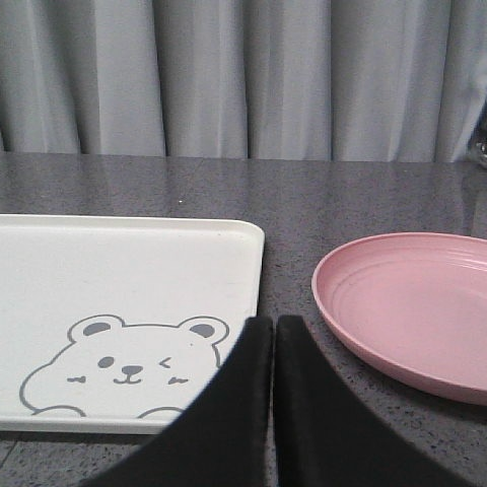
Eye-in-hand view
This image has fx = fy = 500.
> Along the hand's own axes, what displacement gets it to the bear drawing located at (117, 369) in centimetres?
left: 9.1, then down: 11.3, then forward: 14.5
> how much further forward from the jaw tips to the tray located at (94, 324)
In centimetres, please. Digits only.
19.2
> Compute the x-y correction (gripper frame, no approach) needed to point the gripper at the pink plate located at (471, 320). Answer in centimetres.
right: 13.6, then down: 11.3
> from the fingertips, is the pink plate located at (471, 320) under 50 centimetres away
yes
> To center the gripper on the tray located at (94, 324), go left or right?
left
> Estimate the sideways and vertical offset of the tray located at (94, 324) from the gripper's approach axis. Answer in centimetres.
left: 11.9, then down: 11.2
